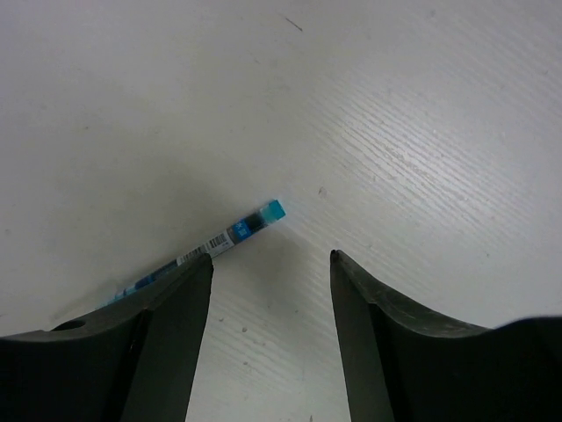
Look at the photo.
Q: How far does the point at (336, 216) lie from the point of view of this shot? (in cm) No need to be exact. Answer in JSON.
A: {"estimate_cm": 18}
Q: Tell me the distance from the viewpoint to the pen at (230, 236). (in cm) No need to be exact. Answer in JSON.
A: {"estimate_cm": 18}
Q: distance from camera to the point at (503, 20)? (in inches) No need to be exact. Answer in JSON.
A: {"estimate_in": 7}
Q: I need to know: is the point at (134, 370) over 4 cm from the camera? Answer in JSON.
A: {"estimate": true}
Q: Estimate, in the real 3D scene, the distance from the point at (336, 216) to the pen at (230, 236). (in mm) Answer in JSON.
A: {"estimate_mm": 55}
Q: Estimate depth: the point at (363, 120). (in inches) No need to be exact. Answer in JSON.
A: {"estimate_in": 7}
